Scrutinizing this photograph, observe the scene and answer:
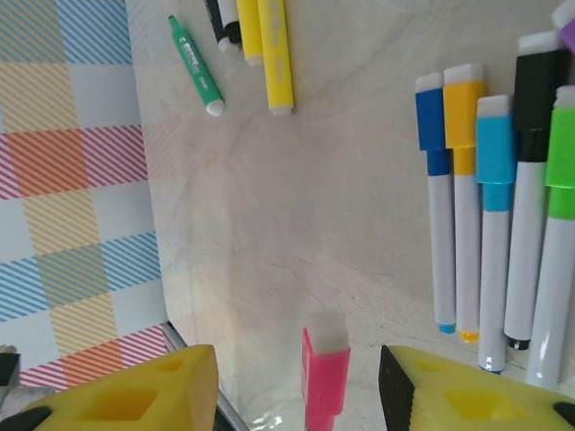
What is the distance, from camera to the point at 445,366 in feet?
0.248

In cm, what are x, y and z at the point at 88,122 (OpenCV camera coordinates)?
(-28.5, -13.3, 55.5)

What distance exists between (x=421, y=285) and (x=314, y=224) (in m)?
0.086

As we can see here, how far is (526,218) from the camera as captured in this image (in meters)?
0.134

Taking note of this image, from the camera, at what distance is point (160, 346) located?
2.285 ft

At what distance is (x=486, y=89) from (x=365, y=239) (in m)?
0.100

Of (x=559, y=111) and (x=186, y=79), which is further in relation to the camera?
(x=186, y=79)

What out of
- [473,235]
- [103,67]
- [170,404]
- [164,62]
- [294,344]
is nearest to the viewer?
[170,404]

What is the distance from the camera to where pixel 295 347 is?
0.307 m

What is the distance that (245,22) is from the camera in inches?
9.80

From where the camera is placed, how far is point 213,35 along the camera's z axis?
0.320 m

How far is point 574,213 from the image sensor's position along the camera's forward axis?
0.401ft

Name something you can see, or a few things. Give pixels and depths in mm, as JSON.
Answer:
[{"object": "pink cap", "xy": [325, 385], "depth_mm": 103}, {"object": "green pen", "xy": [197, 65], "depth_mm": 333}, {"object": "yellow pen", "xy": [275, 45], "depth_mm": 233}]

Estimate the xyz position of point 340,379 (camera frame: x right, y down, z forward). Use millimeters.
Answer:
(14, 44, 102)

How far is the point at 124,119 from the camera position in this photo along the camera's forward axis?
0.582 m

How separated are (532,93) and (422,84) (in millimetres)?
44

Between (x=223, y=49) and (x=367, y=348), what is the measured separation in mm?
227

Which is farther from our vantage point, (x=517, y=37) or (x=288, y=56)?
(x=288, y=56)
